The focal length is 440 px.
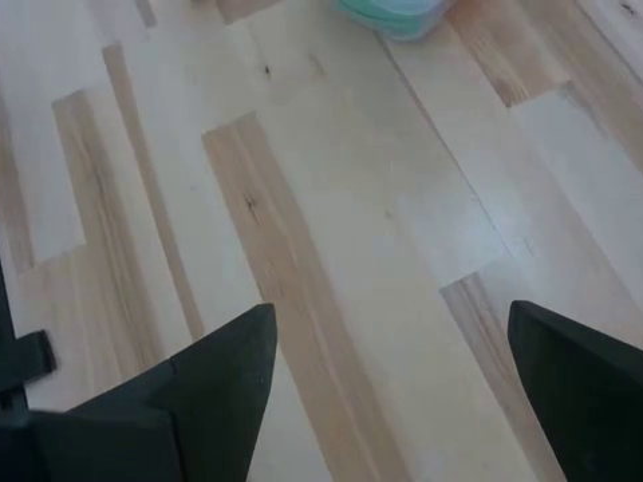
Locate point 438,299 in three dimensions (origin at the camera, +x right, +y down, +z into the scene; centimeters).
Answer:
(6.3, 3.1, 22.9)

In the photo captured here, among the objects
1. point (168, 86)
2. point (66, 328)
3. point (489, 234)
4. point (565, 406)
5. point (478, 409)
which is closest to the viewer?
point (565, 406)

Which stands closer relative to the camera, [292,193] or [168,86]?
[292,193]

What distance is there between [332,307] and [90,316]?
0.141 m

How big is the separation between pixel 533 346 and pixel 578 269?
0.521ft

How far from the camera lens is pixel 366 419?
0.217 m

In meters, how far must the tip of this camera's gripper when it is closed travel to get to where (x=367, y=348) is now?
0.125

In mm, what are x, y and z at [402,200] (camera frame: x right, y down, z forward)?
(47, -24, 249)

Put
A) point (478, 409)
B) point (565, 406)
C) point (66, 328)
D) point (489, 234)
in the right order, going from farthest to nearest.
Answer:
1. point (66, 328)
2. point (489, 234)
3. point (478, 409)
4. point (565, 406)

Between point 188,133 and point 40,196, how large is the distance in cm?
10.2

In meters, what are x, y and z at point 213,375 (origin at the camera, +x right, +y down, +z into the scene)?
(-0.017, 0.022, 0.071)

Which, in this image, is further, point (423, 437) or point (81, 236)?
point (81, 236)

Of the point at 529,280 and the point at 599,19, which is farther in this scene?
the point at 599,19

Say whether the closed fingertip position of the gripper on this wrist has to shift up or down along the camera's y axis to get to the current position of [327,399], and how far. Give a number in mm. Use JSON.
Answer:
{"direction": "down", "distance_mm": 62}

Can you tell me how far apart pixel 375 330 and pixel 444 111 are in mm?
138

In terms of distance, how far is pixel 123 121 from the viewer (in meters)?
0.297

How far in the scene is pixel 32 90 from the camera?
317 millimetres

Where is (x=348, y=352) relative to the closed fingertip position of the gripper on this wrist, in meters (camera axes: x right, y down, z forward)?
(-0.004, 0.040, 0.121)

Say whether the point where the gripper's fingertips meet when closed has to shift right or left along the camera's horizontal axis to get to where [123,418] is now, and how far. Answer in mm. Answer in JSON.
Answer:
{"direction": "left", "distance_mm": 42}

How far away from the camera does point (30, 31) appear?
1.099 feet

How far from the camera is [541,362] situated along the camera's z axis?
8.7 cm

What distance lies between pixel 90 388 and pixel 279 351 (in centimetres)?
10.7

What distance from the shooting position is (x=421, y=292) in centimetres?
23.1

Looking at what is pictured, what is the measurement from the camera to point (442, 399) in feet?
0.702

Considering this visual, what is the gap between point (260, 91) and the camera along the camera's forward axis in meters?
0.286

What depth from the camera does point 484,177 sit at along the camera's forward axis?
9.63 inches

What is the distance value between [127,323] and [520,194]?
0.234 meters
